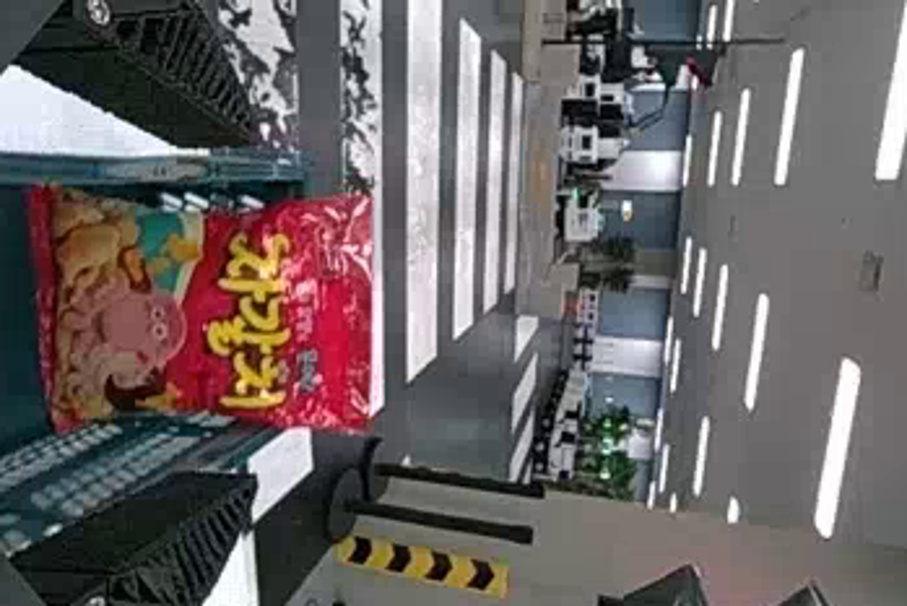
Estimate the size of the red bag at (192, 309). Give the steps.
Real size ≈ 22.4 cm
Endpoints: (40, 309), (370, 309)
Size in the image = 370 - 40 = 330 px
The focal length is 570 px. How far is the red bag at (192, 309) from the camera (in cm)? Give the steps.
Depth = focal length × real size / size in the image = 570 × 22.4 / 330 = 38.7 cm
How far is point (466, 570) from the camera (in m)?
2.43
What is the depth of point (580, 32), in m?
7.48
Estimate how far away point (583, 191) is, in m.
8.97
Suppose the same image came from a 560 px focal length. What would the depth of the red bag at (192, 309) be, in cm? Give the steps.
Depth = focal length × real size / size in the image = 560 × 22.4 / 330 = 38.0 cm
